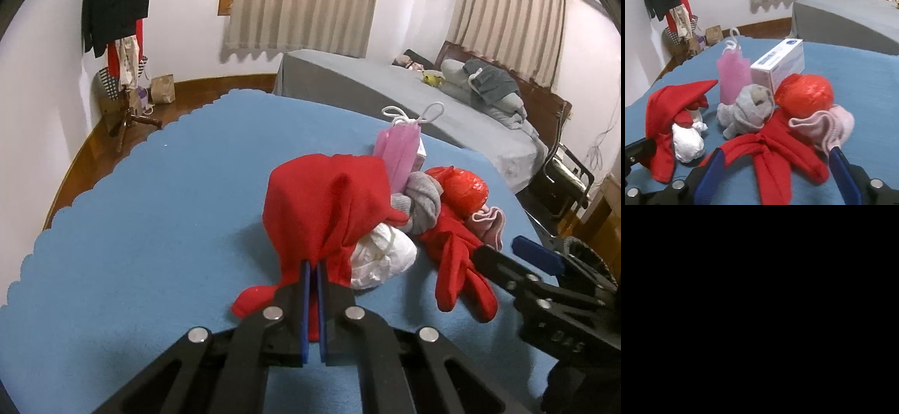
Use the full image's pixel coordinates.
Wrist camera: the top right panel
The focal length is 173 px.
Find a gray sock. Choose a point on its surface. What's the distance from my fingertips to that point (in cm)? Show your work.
Where the fingertips would meet: at (778, 151), depth ≈ 12.9 cm
Gray sock: at (746, 109), depth ≈ 17.0 cm
Forward = object depth - fingertip depth = 17.0 - 12.9 = 4.1 cm
Right of the fingertips ≈ -3.2 cm
Down from the fingertips ≈ -3.1 cm
Total distance = √(forward² + right² + down²) = √(4.1² + (-3.2)² + (-3.1)²) = 6.1 cm
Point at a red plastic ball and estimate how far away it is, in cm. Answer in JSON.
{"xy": [805, 95], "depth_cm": 15.6}
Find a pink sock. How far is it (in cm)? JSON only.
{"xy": [830, 128], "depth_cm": 13.6}
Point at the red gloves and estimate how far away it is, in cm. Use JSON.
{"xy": [774, 165], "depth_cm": 14.4}
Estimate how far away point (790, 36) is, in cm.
193.3
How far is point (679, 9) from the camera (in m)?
1.19
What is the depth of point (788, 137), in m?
0.15
